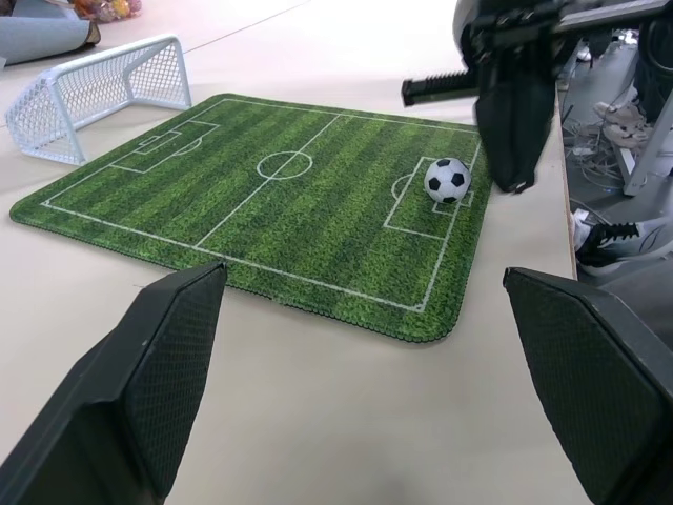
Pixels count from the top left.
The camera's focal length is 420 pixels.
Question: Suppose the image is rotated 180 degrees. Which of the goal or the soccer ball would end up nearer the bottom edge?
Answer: The goal.

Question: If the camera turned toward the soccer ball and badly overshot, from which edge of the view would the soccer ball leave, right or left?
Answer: Left.

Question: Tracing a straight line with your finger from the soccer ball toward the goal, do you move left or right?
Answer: Left.

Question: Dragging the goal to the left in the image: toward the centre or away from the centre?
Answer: Away from the centre.

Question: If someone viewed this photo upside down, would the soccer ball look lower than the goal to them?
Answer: No.

